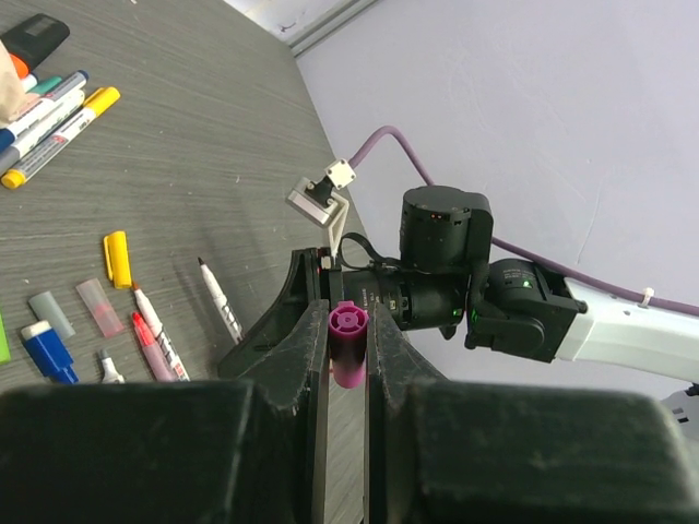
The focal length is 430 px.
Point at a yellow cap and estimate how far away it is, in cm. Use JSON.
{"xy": [115, 242], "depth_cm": 30.5}
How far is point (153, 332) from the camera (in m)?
0.308
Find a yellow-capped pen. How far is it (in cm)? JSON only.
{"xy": [103, 98], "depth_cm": 34.4}
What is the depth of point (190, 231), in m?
0.390
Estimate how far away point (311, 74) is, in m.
0.852
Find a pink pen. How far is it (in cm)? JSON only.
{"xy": [151, 349], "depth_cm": 29.9}
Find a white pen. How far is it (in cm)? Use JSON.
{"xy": [232, 322], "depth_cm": 36.7}
